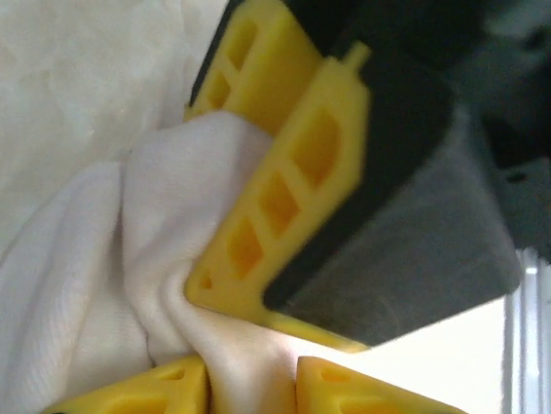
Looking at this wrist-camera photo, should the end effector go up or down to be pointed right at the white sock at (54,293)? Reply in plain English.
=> Aiming the end effector at the white sock at (54,293) requires, in the camera image, a move up.
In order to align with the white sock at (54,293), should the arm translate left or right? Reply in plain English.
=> To grasp the white sock at (54,293), the jaws have to slide left.
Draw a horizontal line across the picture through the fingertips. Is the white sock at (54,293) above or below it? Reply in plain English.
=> In the picture, the white sock at (54,293) is above the fingertips.
